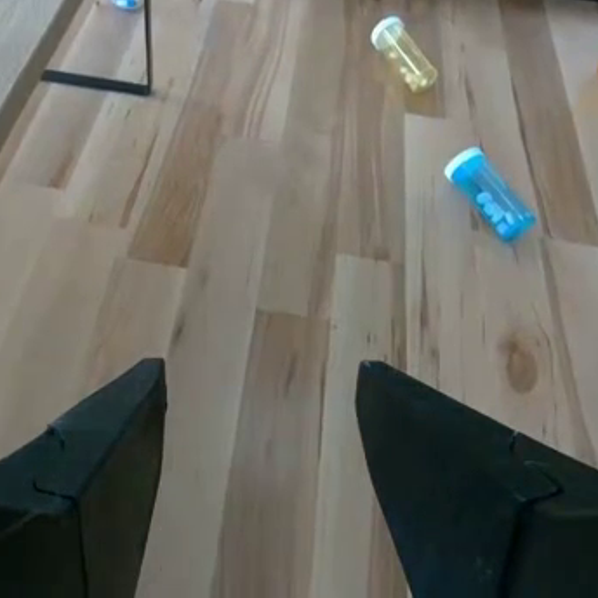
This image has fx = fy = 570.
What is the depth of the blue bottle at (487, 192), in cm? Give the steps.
Real span ≈ 6.5 cm
Edges: (458, 156), (522, 234)
Span in the image = √((522 - 458)² + (234 - 156)²) = 101 px
Depth = focal length · real span / span in the image = 570 · 6.5 / 101 = 36.7 cm
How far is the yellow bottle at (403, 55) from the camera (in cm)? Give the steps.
Real span ≈ 6.4 cm
Edges: (380, 23), (426, 87)
Span in the image = √((426 - 380)² + (87 - 23)²) = 79 px
Depth = focal length · real span / span in the image = 570 · 6.4 / 79 = 46.2 cm
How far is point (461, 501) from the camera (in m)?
0.071
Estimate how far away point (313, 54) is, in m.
0.459
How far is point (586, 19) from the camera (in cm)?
51.1
